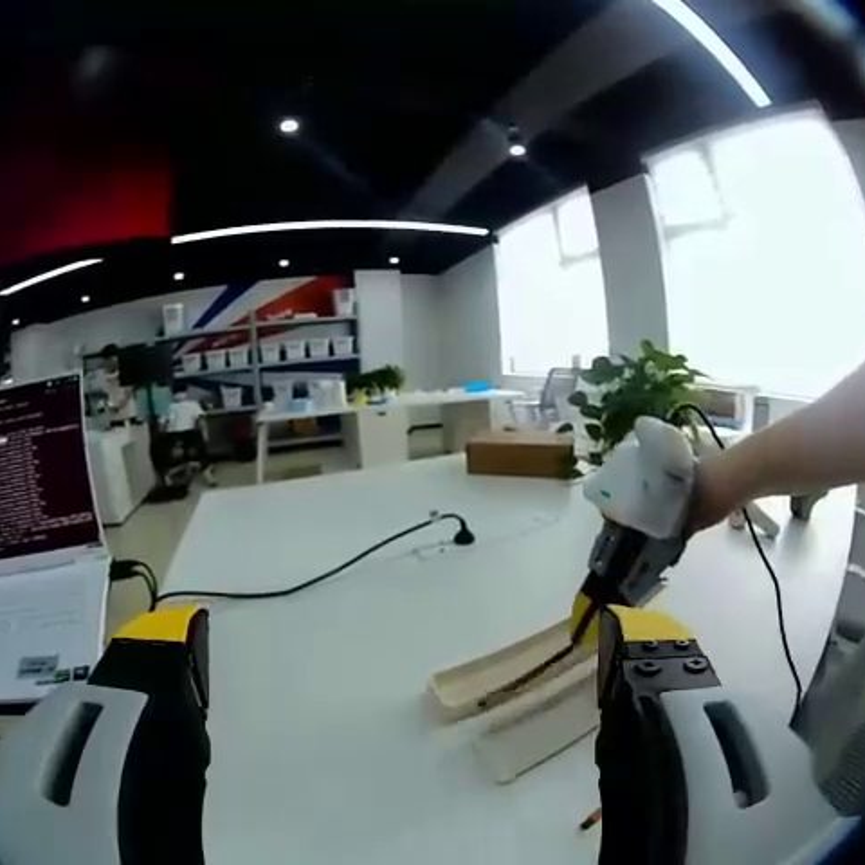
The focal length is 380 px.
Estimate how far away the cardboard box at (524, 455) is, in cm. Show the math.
True span ≈ 27.7 cm
Edges: (467, 455), (572, 455)
Apparent span = 572 - 467 = 105 px
Distance = focal length × true span / apparent span = 380 × 27.7 / 105 = 100.2 cm
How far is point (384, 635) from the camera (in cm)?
41.6
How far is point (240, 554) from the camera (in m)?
0.635
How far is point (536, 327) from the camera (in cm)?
404.3
